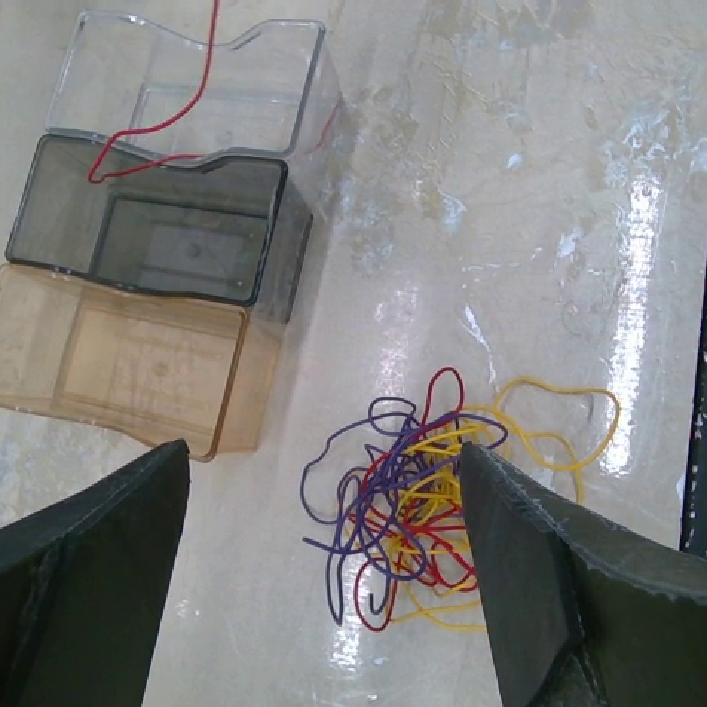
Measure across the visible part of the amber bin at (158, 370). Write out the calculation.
True size ≈ 8.9 cm
Edges: (108, 427), (144, 294)
Size in the image = √((144 − 108)² + (427 − 294)²) = 138 px
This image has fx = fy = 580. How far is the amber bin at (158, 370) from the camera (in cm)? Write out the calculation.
Distance = focal length × true size ÷ size in the image = 580 × 8.9 ÷ 138 = 37.4 cm
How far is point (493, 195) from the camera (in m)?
0.341
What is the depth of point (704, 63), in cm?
32.5
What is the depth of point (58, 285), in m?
0.362
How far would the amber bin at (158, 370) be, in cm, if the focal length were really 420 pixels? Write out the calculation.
Distance = focal length × true size ÷ size in the image = 420 × 8.9 ÷ 138 = 27.1 cm
